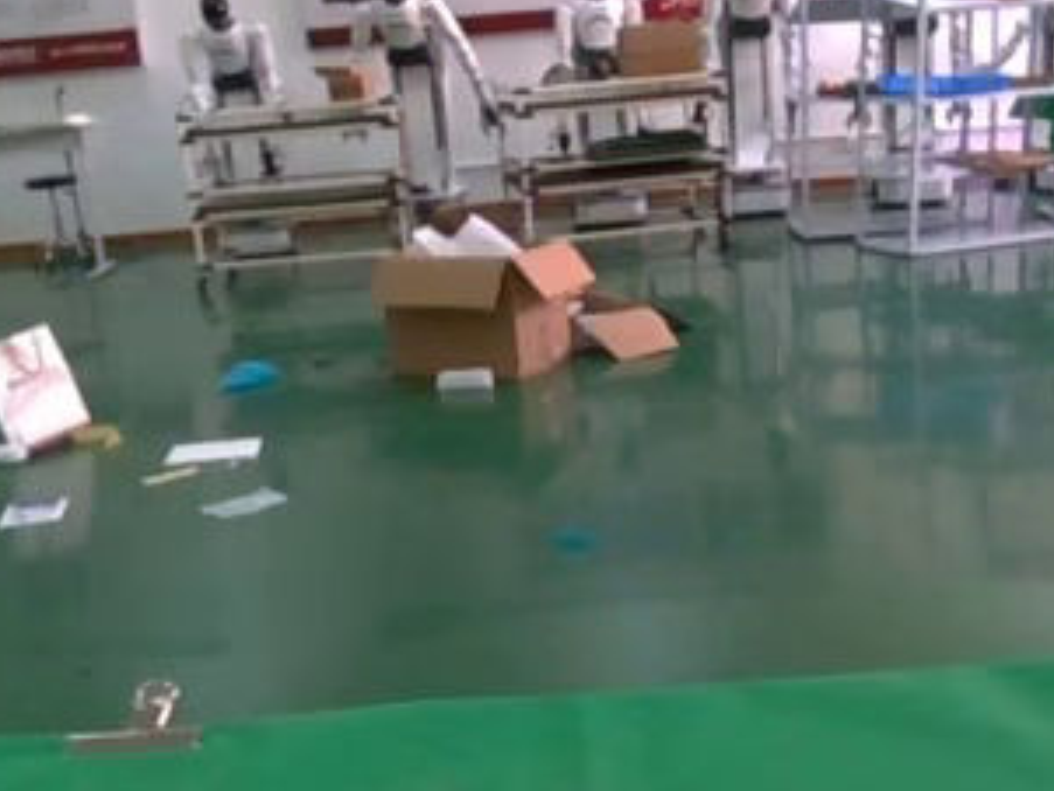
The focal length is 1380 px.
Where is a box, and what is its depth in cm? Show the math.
Location: (456, 316)
Edges: (386, 323), (567, 308)
Size in pixels = √((567 - 386)² + (323 - 308)²) = 182 px
Real size ≈ 59.9 cm
Distance from the camera = focal length × real size / size in pixels = 1380 × 59.9 / 182 = 454.2 cm
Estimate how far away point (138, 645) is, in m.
2.96
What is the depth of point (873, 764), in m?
0.68
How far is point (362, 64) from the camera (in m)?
6.67
